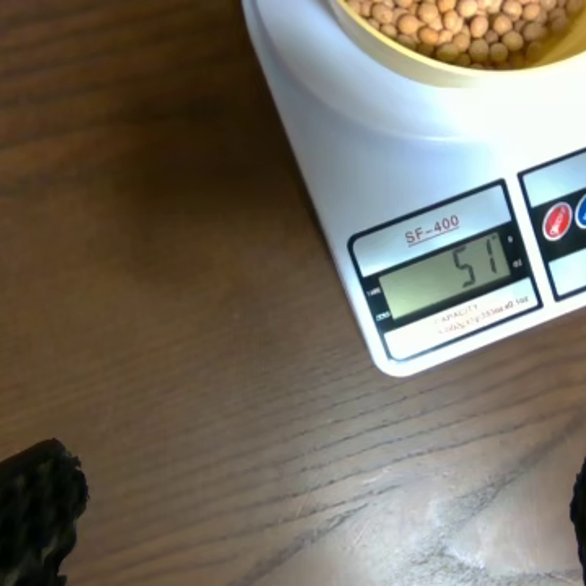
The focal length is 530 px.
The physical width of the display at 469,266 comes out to 1.9 centimetres.
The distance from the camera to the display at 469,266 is 21.2 centimetres.
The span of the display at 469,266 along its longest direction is 5.1 centimetres.
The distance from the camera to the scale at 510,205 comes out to 21.0 centimetres.
